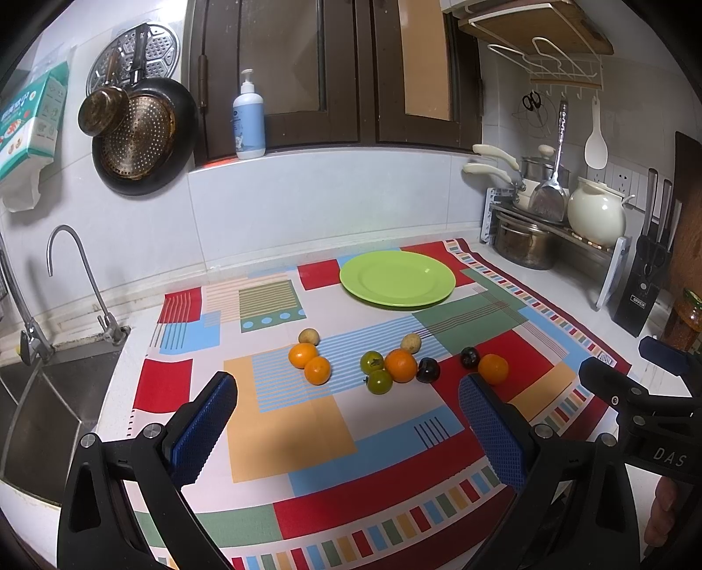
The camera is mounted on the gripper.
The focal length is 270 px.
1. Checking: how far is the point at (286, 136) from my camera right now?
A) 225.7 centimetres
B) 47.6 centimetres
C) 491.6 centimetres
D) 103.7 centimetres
B) 47.6 centimetres
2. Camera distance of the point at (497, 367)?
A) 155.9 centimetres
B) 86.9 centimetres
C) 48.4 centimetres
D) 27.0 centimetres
D) 27.0 centimetres
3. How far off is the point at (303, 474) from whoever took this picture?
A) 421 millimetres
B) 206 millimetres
B) 206 millimetres
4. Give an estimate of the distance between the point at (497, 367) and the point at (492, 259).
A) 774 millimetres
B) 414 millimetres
B) 414 millimetres
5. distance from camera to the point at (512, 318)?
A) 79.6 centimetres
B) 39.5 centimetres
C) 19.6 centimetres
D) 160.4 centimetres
B) 39.5 centimetres
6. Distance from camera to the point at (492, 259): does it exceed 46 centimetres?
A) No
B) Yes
B) Yes
